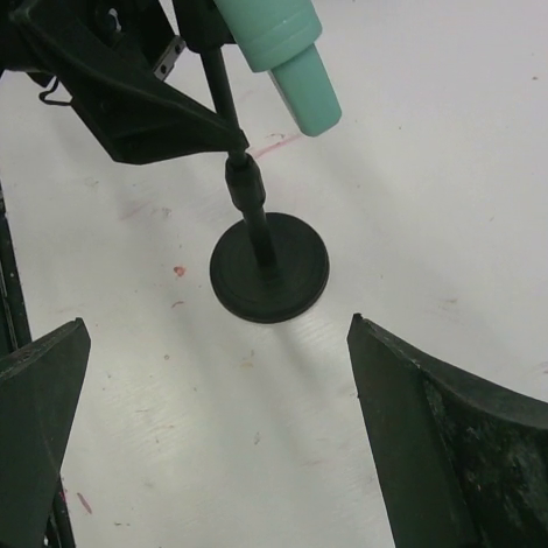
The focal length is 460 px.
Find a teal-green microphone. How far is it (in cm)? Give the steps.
Location: (273, 22)
Opposite edges: (251, 68), (321, 30)
Span in the image = sqrt((321 - 251)^2 + (68 - 30)^2) = 80 px
True span ≈ 3.0 cm
Depth = focal length * true span / span in the image = 460 * 3.0 / 80 = 17.2 cm
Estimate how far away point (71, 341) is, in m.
0.134
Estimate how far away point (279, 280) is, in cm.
40.7
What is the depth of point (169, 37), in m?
0.312
